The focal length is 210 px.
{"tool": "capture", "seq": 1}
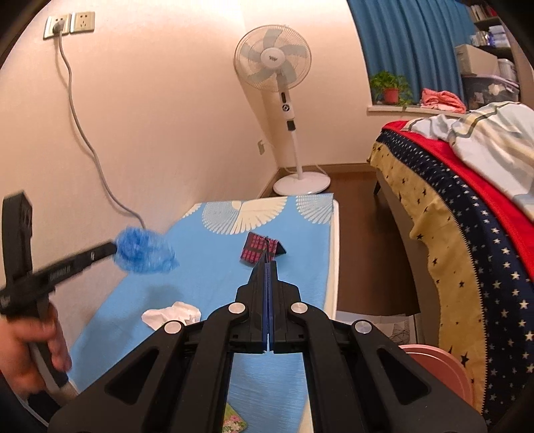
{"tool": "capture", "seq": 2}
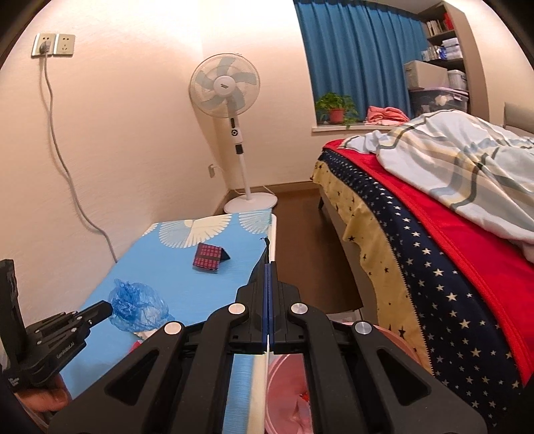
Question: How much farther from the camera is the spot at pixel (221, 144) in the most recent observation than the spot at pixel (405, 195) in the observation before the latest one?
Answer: 97.3cm.

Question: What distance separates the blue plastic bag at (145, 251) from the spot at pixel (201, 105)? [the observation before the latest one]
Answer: Roughly 68.9cm.

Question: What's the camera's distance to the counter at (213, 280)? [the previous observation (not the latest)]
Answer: Roughly 37.3cm.

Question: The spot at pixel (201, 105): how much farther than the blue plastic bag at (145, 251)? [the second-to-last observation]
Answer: Roughly 46.9cm.

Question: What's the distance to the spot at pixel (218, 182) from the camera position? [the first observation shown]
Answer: Roughly 83.6cm.

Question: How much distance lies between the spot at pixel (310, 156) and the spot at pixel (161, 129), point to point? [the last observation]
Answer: Roughly 111.3cm.

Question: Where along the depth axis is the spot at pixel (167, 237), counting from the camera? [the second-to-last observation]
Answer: Roughly 52.9cm.

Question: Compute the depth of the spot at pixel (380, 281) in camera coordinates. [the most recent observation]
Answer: Roughly 36.5cm.

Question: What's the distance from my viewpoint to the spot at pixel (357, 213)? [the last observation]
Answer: Roughly 48.1cm.

